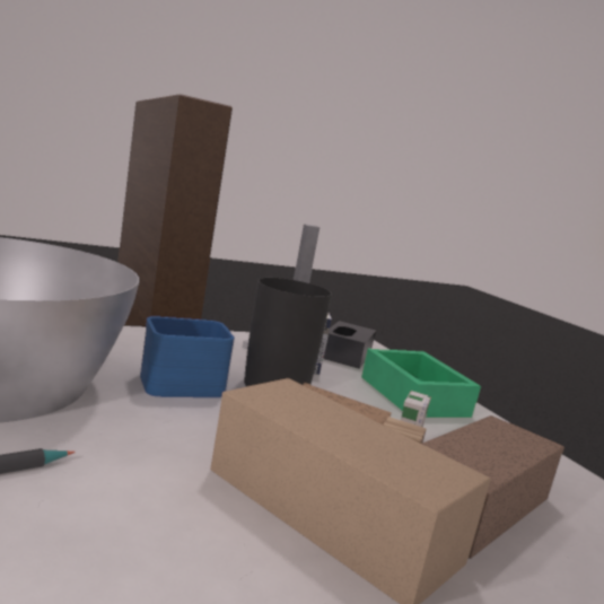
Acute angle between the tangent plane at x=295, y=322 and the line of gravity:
1°
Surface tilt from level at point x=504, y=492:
89°
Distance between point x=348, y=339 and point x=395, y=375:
12.0 cm
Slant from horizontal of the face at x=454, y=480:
0°
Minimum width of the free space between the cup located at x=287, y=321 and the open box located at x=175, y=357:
2.7 cm
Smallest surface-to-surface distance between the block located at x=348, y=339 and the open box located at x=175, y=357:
19.1 cm
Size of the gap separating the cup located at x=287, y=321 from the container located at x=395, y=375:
9.2 cm
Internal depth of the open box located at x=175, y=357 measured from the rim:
6.1 cm
